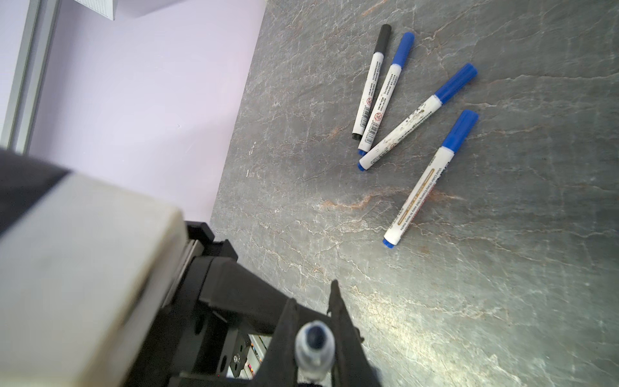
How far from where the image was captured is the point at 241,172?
539 millimetres

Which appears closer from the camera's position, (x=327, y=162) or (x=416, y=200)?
(x=416, y=200)

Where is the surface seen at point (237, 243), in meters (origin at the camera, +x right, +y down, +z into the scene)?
(-0.173, 0.122, 0.492)

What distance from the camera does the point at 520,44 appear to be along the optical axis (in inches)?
7.04

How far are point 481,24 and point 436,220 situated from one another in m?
0.18

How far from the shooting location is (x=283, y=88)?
45.6 cm

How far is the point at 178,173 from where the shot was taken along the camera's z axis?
60.7 centimetres

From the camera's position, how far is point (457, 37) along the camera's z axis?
0.22m

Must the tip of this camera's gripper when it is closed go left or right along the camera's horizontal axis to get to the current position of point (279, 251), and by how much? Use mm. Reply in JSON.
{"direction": "left", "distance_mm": 58}

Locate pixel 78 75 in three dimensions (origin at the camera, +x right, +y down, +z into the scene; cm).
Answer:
(-50.3, -22.0, 46.3)

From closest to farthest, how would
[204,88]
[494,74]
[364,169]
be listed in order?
[494,74]
[364,169]
[204,88]

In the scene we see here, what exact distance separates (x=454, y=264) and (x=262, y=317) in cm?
16.8

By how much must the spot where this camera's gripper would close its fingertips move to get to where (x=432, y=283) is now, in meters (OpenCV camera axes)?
(0.108, 0.032, 0.102)

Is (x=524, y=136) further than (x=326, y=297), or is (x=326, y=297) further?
(x=326, y=297)

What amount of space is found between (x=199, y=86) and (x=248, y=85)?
130 mm

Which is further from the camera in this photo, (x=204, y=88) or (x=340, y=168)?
(x=204, y=88)

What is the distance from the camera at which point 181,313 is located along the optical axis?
0.317 feet

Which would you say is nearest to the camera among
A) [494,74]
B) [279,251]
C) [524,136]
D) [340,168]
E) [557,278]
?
[557,278]

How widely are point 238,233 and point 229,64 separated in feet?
1.48

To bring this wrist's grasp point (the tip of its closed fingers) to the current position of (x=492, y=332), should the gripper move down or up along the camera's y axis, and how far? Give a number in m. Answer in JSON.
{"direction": "down", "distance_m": 0.052}

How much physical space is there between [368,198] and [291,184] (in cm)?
15.7

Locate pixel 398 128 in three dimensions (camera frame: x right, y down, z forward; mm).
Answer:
(91, -58, 232)

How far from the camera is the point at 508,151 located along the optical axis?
0.568ft

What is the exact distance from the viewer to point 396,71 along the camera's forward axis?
0.25 meters

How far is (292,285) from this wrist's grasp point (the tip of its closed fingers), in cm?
25.7

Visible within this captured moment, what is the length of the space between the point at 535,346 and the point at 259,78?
616 millimetres

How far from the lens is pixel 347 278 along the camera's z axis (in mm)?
262
